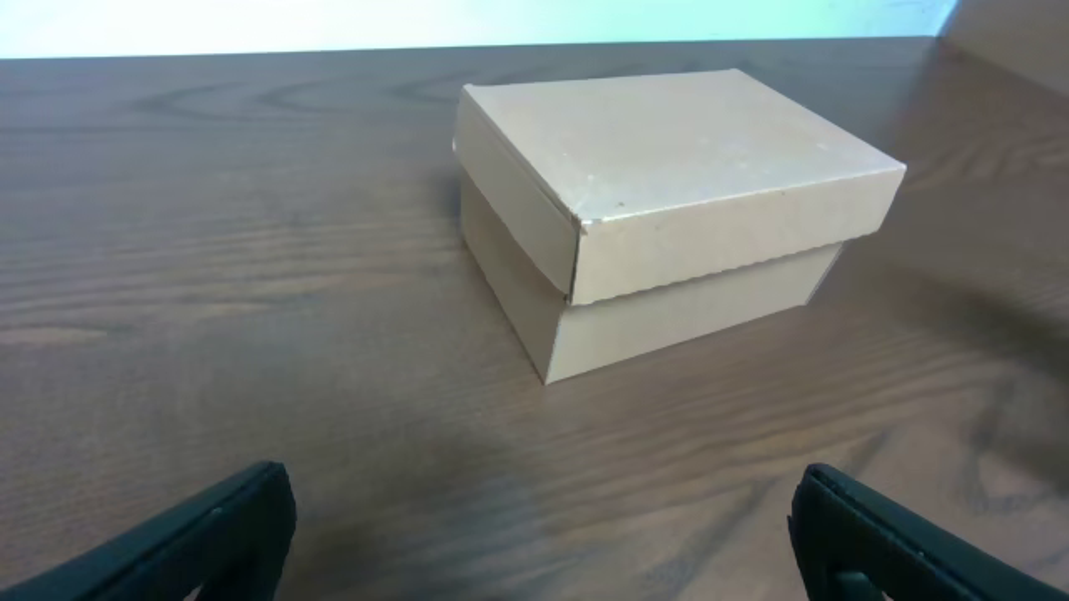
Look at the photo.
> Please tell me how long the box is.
23.8 cm
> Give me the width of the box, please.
15.7 cm
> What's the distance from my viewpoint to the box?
22.5 cm
